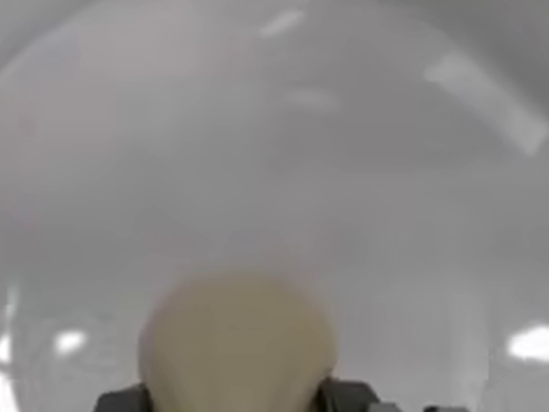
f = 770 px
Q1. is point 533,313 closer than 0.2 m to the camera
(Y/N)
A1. N

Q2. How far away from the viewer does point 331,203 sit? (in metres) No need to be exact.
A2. 0.34 m

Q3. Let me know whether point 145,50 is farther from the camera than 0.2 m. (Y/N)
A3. Y

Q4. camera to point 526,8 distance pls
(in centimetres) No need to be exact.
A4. 37 cm

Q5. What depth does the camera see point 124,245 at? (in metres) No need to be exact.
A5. 0.32 m

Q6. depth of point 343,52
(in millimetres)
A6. 332 mm

